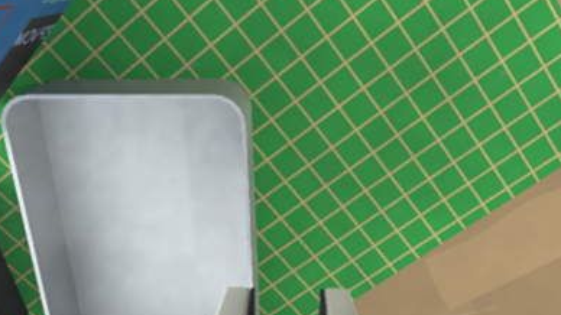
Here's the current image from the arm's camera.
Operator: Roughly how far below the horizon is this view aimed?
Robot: 71°
